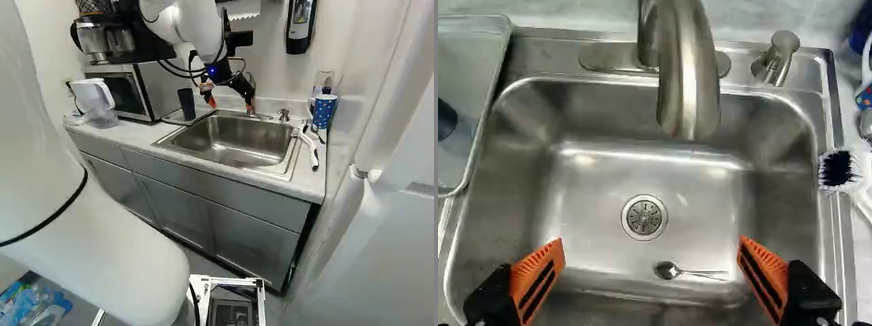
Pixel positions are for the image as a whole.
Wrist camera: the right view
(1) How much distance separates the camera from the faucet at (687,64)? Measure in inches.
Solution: Approximately 6.6 in.
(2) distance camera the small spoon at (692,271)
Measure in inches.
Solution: Approximately 18.9 in.
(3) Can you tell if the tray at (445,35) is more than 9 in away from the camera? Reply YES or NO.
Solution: YES.
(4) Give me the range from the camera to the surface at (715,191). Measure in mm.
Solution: Approximately 536 mm.
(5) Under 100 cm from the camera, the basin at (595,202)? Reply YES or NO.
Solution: YES.
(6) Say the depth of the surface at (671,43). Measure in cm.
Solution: Approximately 17.2 cm.
